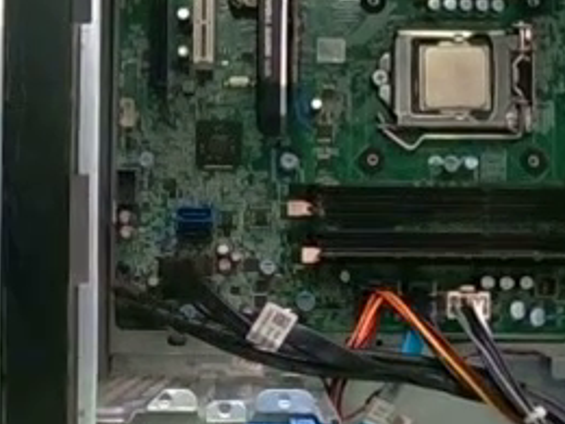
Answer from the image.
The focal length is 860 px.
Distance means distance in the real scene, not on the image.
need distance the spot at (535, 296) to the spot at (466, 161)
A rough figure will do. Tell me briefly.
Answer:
It comes to 7cm.
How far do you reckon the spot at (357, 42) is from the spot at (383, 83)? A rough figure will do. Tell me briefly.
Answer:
2cm or so.
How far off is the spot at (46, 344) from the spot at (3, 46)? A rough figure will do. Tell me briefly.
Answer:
Looks like 9cm.
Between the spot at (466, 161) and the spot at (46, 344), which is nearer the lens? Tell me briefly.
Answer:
The spot at (46, 344) is closer to the camera.
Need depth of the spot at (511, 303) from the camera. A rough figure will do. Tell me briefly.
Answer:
Around 40cm.
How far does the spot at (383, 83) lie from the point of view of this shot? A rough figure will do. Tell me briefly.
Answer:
Depth: 41cm.
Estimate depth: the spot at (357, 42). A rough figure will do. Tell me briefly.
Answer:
That's 41cm.
